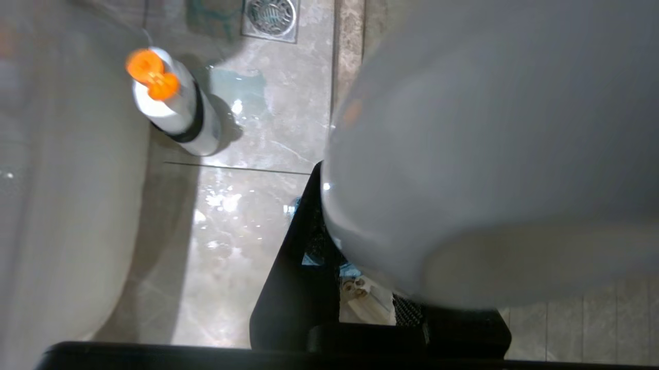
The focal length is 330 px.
Q1. How much distance separates the camera from the floor drain @ (x=270, y=16) (inches)? Round it.
A1. ~24 inches

Q2. For this image, determine the depth of point (x=162, y=88). Give it in inches. Round it.
A2. ~12 inches

Q3. Give the 3D distance separating the floor drain @ (x=270, y=16) and the orange cap @ (x=163, y=86). Give it in inches. Round it.
A3. ~15 inches

Q4. Between the orange cap @ (x=163, y=86) and point (x=296, y=195), which is further from where the shot was taken?
A4. point (x=296, y=195)

Q5. In this picture, how far from the camera is point (x=206, y=43) (inches)? Round it.
A5. ~23 inches

Q6. What distance is point (x=162, y=173) from the camera at (inches)? Round it.
A6. ~22 inches

